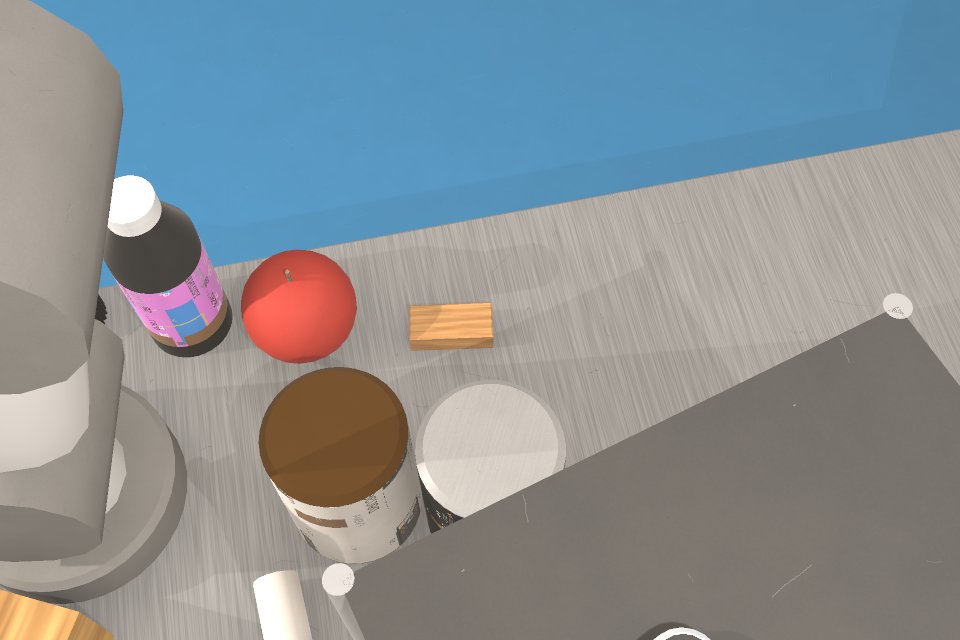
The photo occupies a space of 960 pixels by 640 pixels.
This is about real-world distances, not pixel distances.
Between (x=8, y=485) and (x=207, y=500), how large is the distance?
6.12 inches

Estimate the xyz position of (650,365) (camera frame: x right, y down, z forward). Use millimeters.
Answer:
(104, 28, 678)

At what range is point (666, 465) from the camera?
325 millimetres

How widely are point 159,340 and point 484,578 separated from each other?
41.6cm

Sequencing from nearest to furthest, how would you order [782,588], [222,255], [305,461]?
1. [782,588]
2. [305,461]
3. [222,255]

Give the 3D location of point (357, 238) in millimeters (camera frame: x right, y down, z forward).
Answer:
(-178, -118, 1604)

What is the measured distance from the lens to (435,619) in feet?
1.00

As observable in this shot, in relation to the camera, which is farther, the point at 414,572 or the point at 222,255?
the point at 222,255

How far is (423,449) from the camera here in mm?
538

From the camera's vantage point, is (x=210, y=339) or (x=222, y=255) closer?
(x=210, y=339)

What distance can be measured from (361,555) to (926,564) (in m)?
0.36

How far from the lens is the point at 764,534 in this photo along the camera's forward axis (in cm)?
31.5

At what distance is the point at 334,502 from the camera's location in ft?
1.74

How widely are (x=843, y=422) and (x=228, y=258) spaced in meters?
1.35

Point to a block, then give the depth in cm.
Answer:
(451, 326), 67.4 cm

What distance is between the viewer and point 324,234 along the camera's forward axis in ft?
5.28

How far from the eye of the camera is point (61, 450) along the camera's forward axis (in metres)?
0.52

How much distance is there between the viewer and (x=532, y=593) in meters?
0.31
